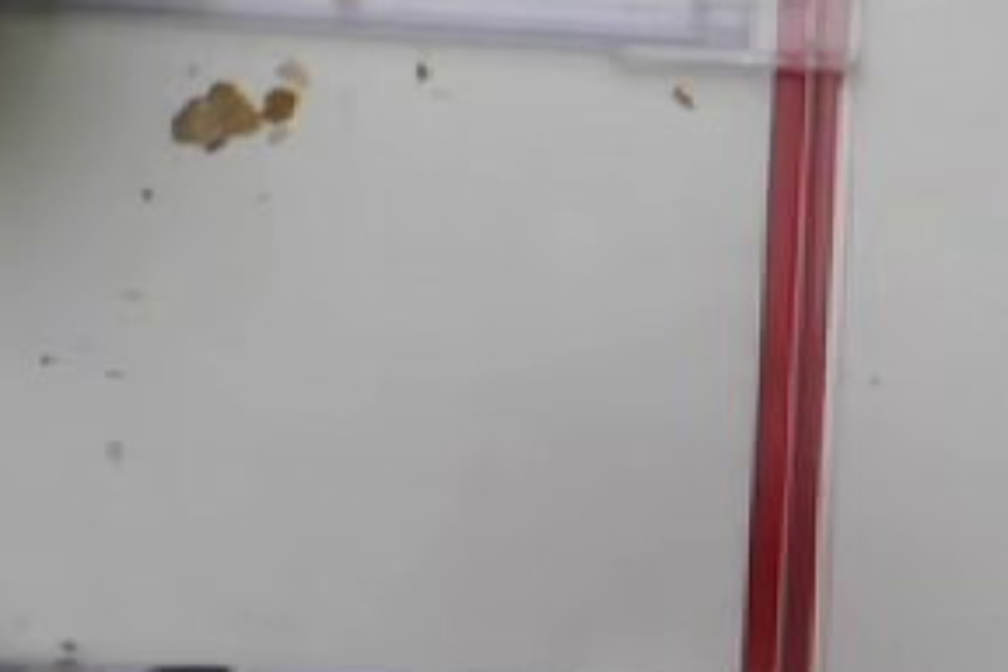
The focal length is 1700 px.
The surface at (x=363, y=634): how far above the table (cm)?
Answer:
Its height is 0.0 cm.
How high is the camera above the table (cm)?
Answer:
The camera is at 25.2 cm.
